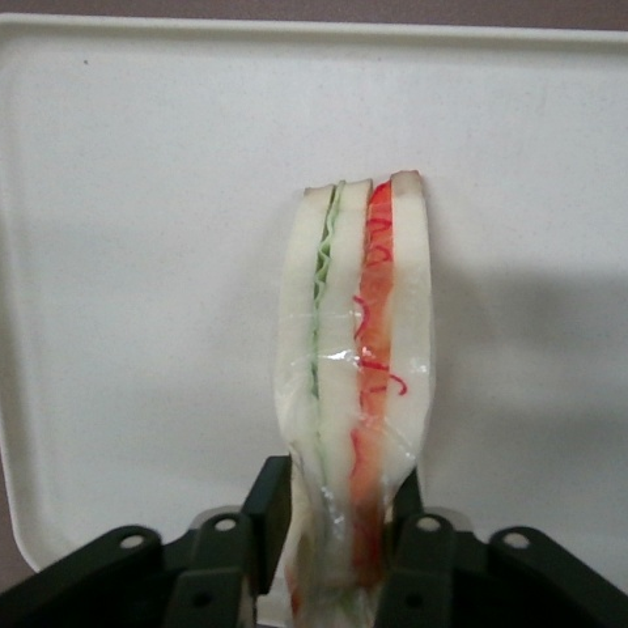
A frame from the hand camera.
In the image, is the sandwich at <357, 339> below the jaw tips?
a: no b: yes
a
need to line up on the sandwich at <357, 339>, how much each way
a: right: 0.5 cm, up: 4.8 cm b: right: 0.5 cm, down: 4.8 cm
a
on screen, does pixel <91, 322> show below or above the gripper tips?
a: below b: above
b
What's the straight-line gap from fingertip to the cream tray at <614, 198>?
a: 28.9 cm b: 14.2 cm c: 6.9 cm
b
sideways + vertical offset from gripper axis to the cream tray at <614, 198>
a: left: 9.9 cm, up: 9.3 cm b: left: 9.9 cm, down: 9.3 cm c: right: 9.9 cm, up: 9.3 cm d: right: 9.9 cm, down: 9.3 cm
c
